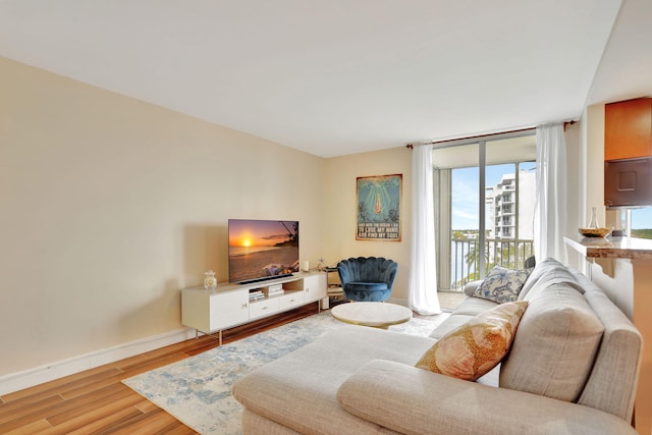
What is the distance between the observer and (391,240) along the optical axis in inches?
201

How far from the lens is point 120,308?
303cm

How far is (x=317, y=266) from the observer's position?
5.48m

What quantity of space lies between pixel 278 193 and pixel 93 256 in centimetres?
244

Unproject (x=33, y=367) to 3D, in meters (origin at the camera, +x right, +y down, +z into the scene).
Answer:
(-2.22, 1.13, 2.52)

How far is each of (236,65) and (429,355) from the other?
234 centimetres

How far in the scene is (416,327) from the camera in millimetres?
3986

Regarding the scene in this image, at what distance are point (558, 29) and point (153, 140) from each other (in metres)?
3.41

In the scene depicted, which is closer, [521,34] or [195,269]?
[521,34]

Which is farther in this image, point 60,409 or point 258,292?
point 258,292

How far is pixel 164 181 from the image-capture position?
3395mm

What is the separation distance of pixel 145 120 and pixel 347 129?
224 centimetres

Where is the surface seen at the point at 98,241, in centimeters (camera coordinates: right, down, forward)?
(-198, 21, 289)

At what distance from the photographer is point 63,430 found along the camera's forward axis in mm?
1972

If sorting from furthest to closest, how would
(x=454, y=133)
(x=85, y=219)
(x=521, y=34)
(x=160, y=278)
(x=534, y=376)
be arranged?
(x=454, y=133) → (x=160, y=278) → (x=85, y=219) → (x=521, y=34) → (x=534, y=376)

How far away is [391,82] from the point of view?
2.79 m

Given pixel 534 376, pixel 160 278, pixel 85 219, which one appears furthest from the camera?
pixel 160 278

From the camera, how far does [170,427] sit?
1.98m

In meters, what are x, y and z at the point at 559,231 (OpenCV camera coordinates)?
(2.69, 0.16, 3.82)

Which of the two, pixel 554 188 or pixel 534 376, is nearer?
pixel 534 376

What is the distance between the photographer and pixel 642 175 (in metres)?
2.35

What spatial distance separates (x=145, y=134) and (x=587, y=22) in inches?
140

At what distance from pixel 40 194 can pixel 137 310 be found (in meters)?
1.28
